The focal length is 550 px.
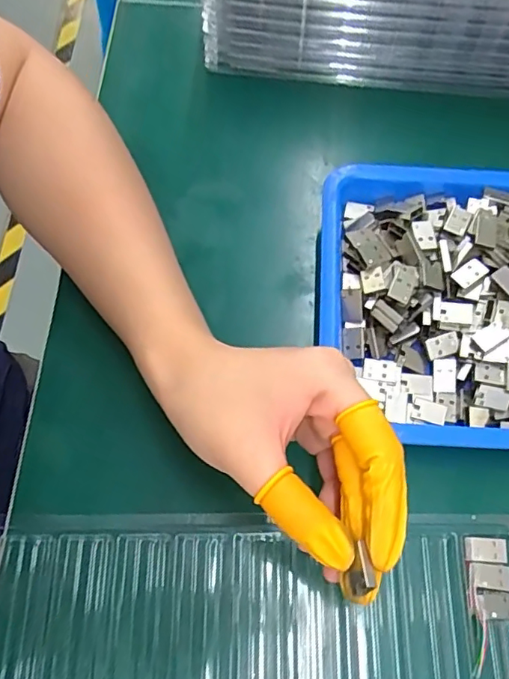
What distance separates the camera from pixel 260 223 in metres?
0.362

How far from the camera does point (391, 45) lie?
0.392m

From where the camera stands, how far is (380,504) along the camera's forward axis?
0.194 m

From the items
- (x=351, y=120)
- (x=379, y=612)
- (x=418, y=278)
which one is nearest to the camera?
(x=379, y=612)

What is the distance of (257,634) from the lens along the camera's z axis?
10.00 inches

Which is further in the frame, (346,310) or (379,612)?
(346,310)

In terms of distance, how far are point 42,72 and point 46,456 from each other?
206mm

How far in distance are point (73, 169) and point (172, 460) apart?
0.527 ft

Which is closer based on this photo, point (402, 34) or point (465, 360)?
point (465, 360)

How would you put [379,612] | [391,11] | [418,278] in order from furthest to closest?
1. [391,11]
2. [418,278]
3. [379,612]

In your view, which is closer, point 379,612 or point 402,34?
point 379,612

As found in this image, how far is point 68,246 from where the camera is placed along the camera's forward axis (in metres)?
0.310

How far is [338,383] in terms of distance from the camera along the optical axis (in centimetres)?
21.4

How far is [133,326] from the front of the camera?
265 mm

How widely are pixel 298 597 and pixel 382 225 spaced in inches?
8.33

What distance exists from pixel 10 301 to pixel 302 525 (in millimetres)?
1227

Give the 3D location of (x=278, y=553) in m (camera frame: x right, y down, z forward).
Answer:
(0.012, 0.107, 0.263)

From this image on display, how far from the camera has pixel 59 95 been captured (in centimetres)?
32.4

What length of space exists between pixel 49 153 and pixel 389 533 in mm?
262

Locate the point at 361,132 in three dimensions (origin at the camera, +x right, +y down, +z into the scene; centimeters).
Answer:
(8.0, -14.9, 42.6)

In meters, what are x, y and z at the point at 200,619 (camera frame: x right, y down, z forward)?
(-0.026, 0.139, 0.259)

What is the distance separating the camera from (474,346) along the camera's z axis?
29.5cm

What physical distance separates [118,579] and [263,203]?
0.241 m
